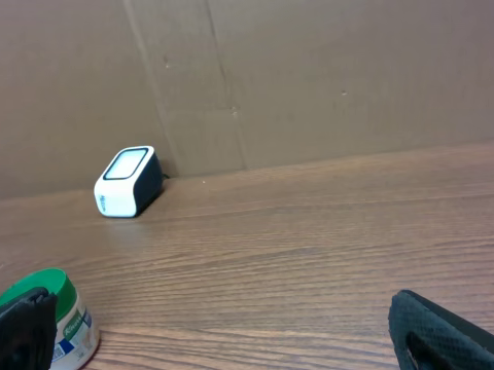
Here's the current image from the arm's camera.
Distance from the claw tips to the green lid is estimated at 11 inches.
